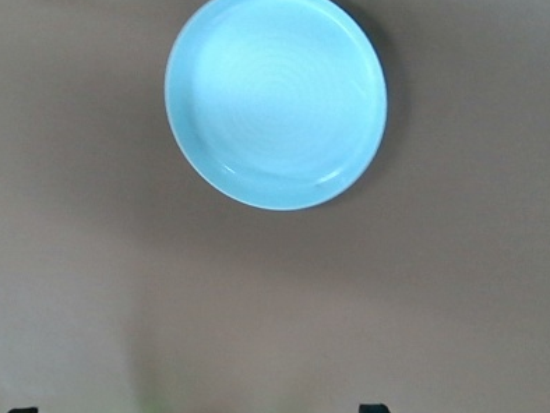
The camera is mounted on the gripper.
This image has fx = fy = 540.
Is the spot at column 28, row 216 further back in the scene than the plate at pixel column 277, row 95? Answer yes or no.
yes
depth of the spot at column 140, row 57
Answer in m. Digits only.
0.471
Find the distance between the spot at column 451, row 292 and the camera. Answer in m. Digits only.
0.476
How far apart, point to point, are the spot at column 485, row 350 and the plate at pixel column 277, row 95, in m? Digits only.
0.290
